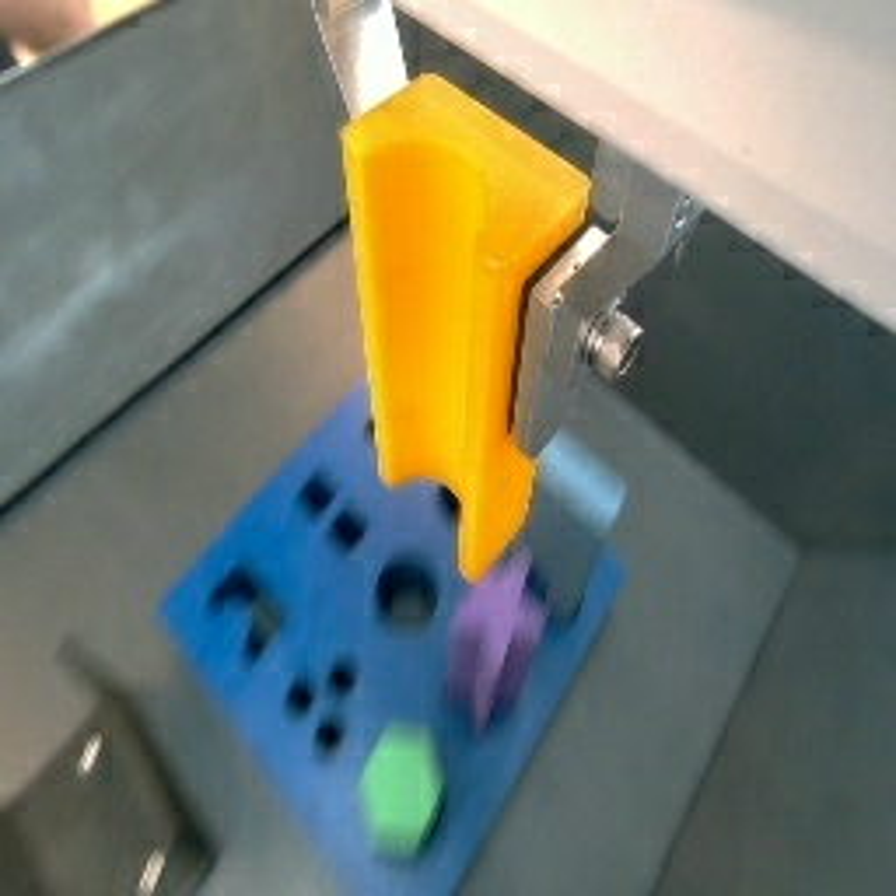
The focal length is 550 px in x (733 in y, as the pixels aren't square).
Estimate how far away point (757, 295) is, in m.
0.38
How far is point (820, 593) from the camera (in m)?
0.40
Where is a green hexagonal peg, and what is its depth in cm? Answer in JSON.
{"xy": [404, 782], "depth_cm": 27.2}
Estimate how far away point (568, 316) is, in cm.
10.1
